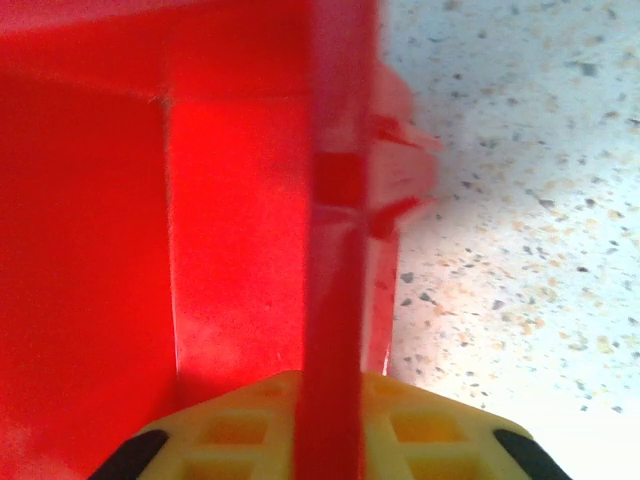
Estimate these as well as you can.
Along the camera's viewing axis, the surface at (226, 326) is 16.6 centimeters out.
The camera's distance to the surface at (84, 187) is greater than its distance to the surface at (263, 407) by 5.9 centimeters.
In this image, the depth of the surface at (603, 70) is roughly 10.3 centimeters.
The Euclidean distance from the surface at (226, 326) to the surface at (84, 187) measures 7.6 centimeters.
The image puts the surface at (291, 170) at a depth of 14.4 centimeters.
Looking through the camera, the surface at (553, 352) is about 12.0 centimeters away.
The surface at (559, 325) lies at roughly 11.8 centimeters from the camera.
